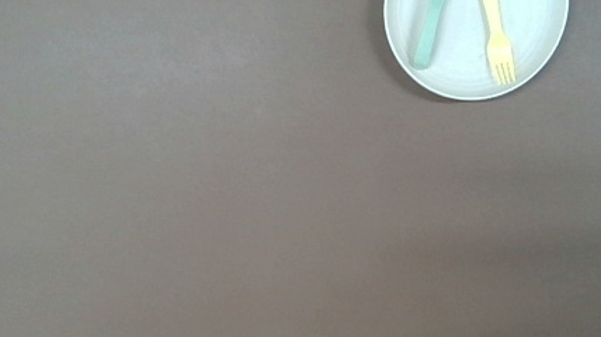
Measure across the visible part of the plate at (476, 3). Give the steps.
Actual size ≈ 20.4 cm
Edges: (382, 4), (569, 4)
Size in the image = 569 − 382 = 187 px
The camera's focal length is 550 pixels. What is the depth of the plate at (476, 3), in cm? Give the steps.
Distance from the camera = focal length × actual size / size in the image = 550 × 20.4 / 187 = 60.0 cm
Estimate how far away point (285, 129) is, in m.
0.65
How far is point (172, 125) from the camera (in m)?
0.65
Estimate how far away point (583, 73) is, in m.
0.62
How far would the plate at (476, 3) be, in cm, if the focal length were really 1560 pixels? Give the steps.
Distance from the camera = focal length × actual size / size in the image = 1560 × 20.4 / 187 = 170.2 cm
